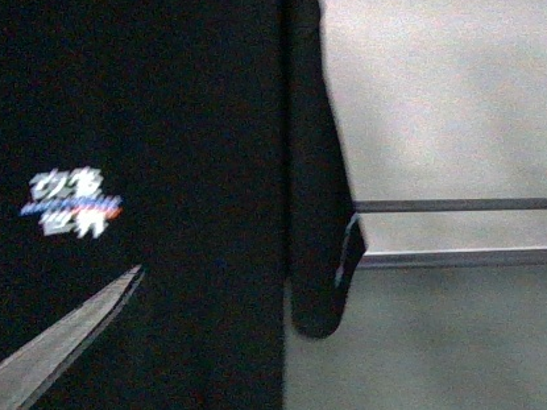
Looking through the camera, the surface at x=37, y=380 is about 7.3 centimeters away.
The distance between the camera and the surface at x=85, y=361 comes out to 7.9 centimeters.
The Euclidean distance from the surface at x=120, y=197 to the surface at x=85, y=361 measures 29.2 centimeters.
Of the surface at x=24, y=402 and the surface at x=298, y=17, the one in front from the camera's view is the surface at x=24, y=402.
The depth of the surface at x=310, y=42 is 31.4 centimeters.
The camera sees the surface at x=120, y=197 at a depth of 36.0 centimeters.
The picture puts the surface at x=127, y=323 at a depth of 9.4 centimeters.
